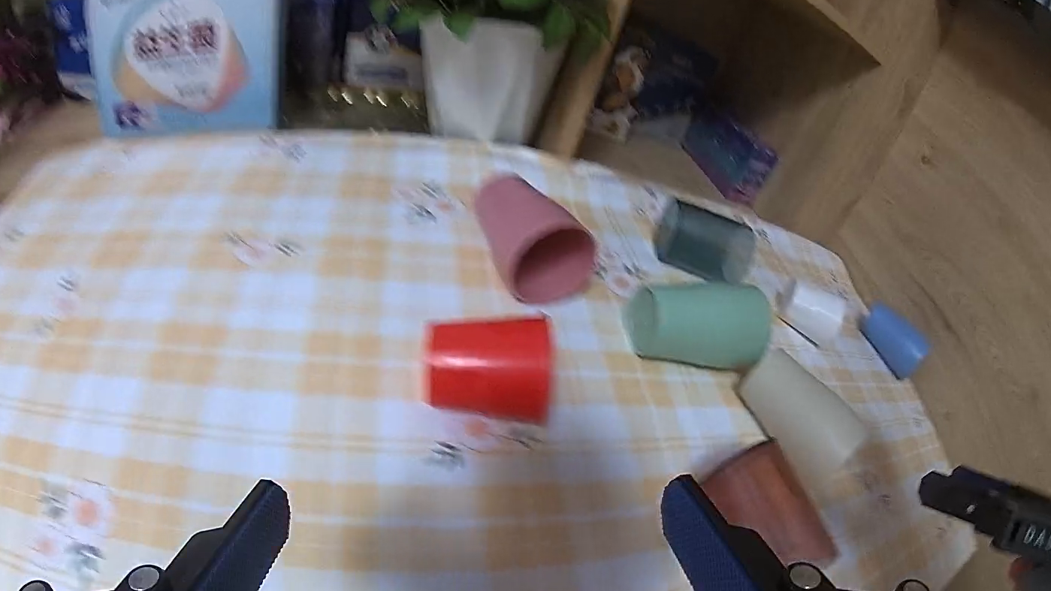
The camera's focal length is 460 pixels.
What does the red cup at (487, 368) measure across?

Approximately 2.7 in.

I need to know which is nearer the camera, the beige cup at (803, 409) or the wooden shelf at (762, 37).

The beige cup sits closer.

Which has the larger depth value, the table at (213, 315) or the red cup at (487, 368)?

I think the table.

At what distance from the camera does the light green cup at (702, 327) appear?

12.1 in.

Compute the norm of the vector from the red cup at (487, 368) to the light green cup at (702, 327).

Just about 6.8 in.

